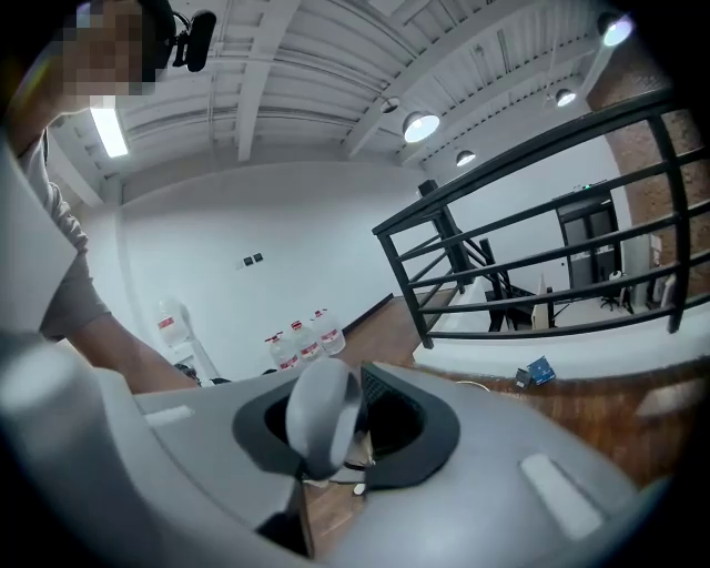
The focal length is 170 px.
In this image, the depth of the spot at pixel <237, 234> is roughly 1681 mm.
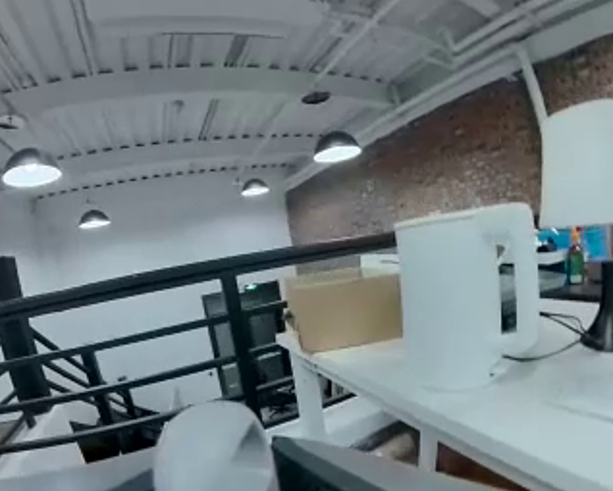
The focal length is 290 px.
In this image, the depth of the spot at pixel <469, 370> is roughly 344 mm.
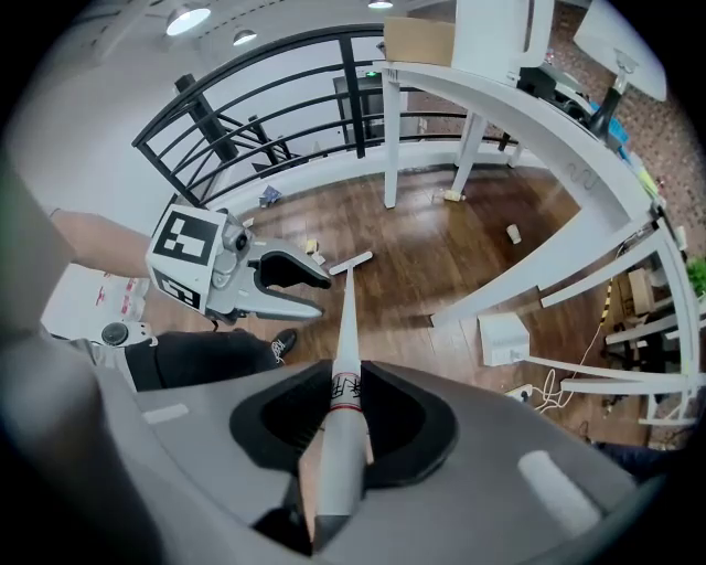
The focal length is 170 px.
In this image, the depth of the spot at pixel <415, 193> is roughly 1024 mm.
